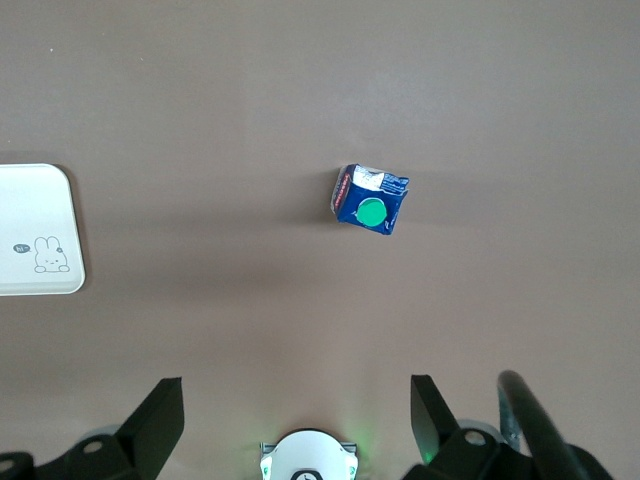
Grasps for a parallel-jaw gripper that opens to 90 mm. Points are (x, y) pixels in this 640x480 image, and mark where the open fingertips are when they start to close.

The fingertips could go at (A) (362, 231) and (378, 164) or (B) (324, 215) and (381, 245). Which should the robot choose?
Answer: A

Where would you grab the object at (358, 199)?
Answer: [[336, 190], [405, 208]]

